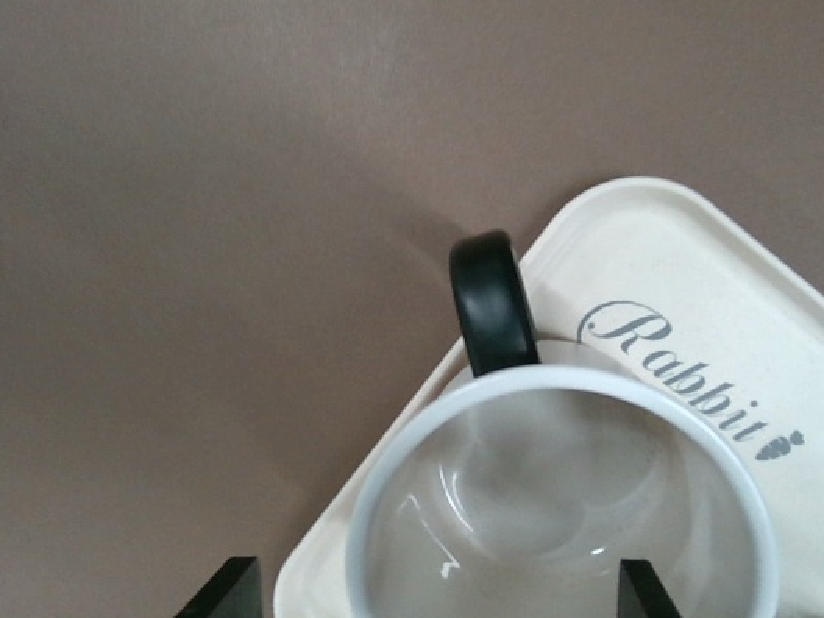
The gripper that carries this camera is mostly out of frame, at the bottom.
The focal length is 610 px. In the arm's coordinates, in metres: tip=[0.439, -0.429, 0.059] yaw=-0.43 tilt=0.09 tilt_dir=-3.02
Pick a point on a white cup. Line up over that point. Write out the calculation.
White cup: pixel (551, 467)
Where the gripper would land: (460, 515)
Gap right in the picture ~ 0.033 m
Gap up in the picture ~ 0.019 m
Picture right, in the arm's axes = (cos(yaw), sin(yaw)) = (cos(-0.43), sin(-0.43)) = (0.909, -0.417)
Picture up, in the arm's axes = (-sin(yaw), cos(yaw)) = (0.417, 0.909)
Move = gap right * picture right + gap up * picture up = 0.033 * (0.909, -0.417) + 0.019 * (0.417, 0.909) = (0.038, 0.004) m
New position = tip + move = (0.439, -0.429) + (0.038, 0.004) = (0.477, -0.425) m
Length of the move = sqrt(0.038**2 + 0.004**2) = 0.038 m
Lined up before the move (within 0.02 m)? 0.038 >= 0.02, so no
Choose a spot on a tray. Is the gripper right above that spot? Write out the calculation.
Tray: pixel (640, 272)
Where the gripper would land: (460, 515)
Gap right in the picture ~ 0.063 m
Gap up in the picture ~ 0.086 m
Picture right, in the arm's axes = (cos(yaw), sin(yaw)) = (cos(-0.43), sin(-0.43)) = (0.909, -0.417)
Picture up, in the arm's axes = (-sin(yaw), cos(yaw)) = (0.417, 0.909)
Move = gap right * picture right + gap up * picture up = 0.063 * (0.909, -0.417) + 0.086 * (0.417, 0.909) = (0.093, 0.052) m
New position = tip + move = (0.439, -0.429) + (0.093, 0.052) = (0.532, -0.377) m
Length of the move = sqrt(0.093**2 + 0.052**2) = 0.107 m
Lined up (within 0.02 m)? 0.107 >= 0.02, so no
